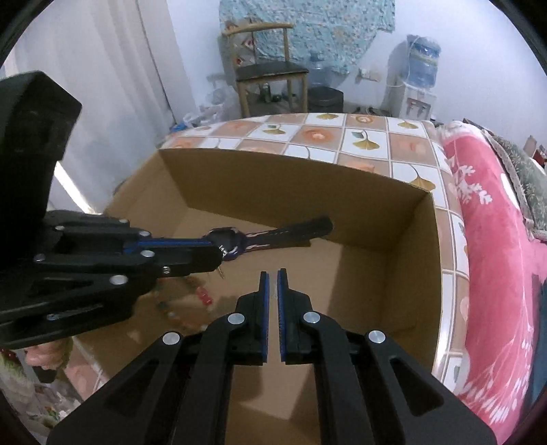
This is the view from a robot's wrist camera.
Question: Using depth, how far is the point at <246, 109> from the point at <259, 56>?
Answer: approx 73 cm

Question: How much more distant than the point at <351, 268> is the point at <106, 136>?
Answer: The gap is 68 cm.

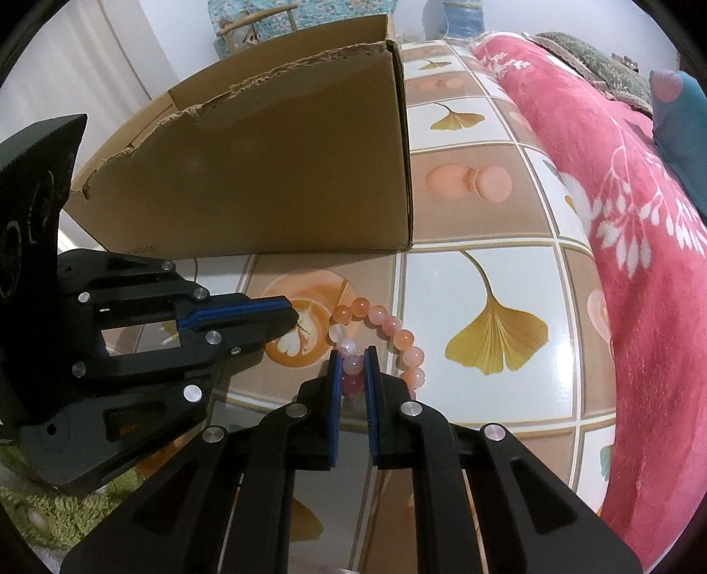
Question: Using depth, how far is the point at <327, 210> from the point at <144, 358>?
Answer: approx 11 cm

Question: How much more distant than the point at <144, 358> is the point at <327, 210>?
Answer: The gap is 5 cm.

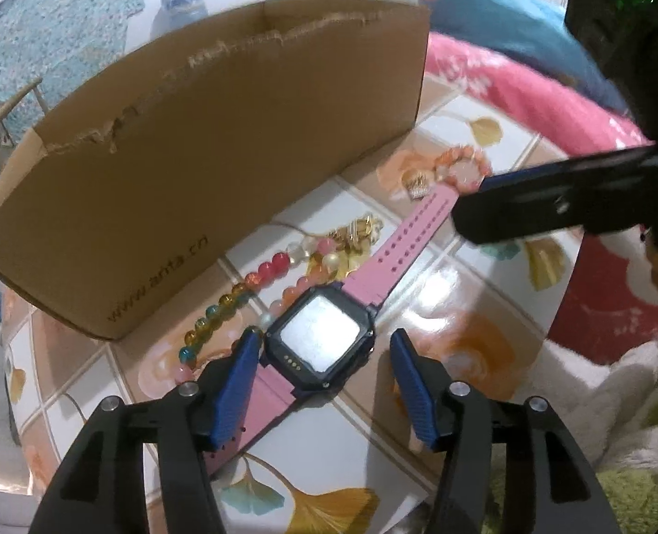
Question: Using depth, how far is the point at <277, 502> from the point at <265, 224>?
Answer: approx 16 cm

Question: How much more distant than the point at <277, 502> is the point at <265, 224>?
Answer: The gap is 8 cm.

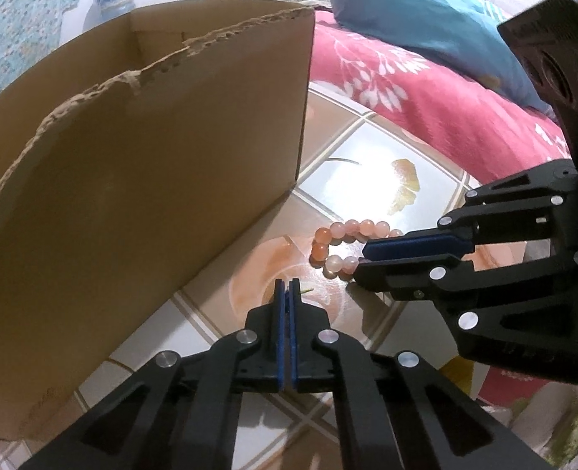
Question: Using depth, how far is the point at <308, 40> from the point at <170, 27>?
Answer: approx 13 cm

